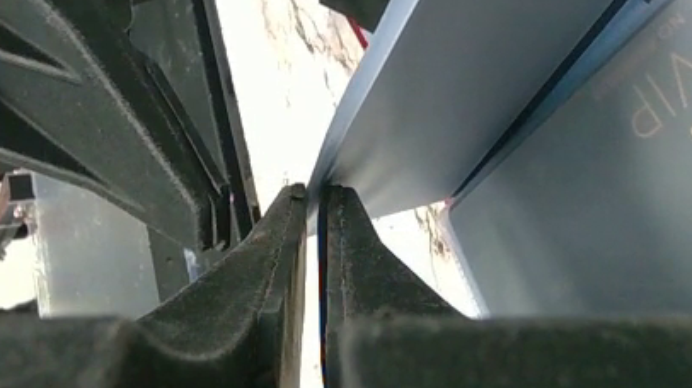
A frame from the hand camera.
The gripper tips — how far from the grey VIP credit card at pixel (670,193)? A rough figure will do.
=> From the fingertips, the distance to the grey VIP credit card at pixel (670,193) comes to 7 cm.
